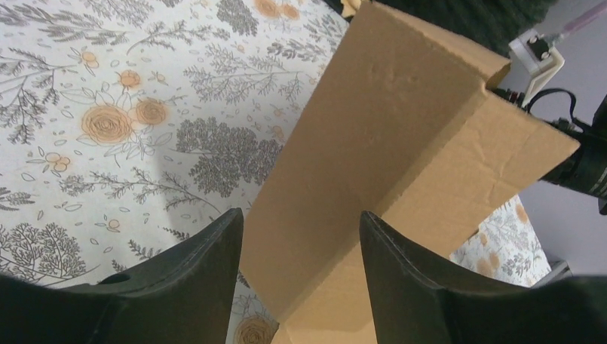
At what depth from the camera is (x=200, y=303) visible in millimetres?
88

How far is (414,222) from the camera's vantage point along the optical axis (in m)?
0.15

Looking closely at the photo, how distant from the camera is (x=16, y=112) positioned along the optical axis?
0.26 meters

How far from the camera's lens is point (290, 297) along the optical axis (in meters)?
0.20

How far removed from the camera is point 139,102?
0.32 meters

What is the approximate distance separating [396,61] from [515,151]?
6.2cm

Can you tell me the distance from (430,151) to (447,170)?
13 mm

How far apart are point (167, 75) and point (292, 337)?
0.28 m

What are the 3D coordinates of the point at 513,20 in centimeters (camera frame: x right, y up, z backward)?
(35.9, 25.9, -54.6)

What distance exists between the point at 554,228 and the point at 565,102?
0.27 m

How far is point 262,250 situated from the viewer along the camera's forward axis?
214mm

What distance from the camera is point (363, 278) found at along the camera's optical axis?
0.616ft

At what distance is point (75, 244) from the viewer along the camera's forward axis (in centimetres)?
25.1

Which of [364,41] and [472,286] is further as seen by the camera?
[364,41]

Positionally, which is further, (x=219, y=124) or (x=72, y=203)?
(x=219, y=124)

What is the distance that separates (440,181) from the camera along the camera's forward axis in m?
0.14

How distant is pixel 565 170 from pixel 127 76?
1.418 ft

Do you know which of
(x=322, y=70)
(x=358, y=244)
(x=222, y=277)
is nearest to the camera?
(x=222, y=277)

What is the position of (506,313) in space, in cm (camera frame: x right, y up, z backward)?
(2.9, -2.0, -4.5)

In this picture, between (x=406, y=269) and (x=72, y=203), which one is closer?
(x=406, y=269)

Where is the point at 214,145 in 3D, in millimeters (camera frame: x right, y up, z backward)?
(-94, 28, -345)

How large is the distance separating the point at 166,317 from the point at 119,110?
0.29m

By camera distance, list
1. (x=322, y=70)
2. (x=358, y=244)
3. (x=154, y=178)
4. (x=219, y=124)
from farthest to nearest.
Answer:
1. (x=322, y=70)
2. (x=219, y=124)
3. (x=154, y=178)
4. (x=358, y=244)
